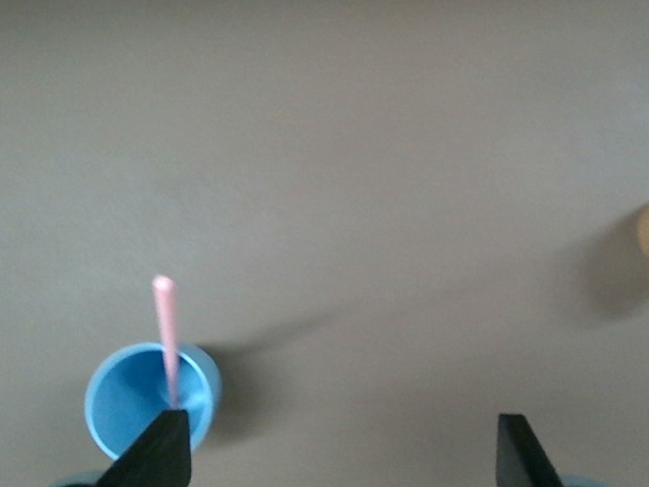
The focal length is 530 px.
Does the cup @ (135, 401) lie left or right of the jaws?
Going by the photo, left.

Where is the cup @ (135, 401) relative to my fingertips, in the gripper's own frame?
Move 17.9 centimetres left, 9.7 centimetres down and 23.3 centimetres forward.

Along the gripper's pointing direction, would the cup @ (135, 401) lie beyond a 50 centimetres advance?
No

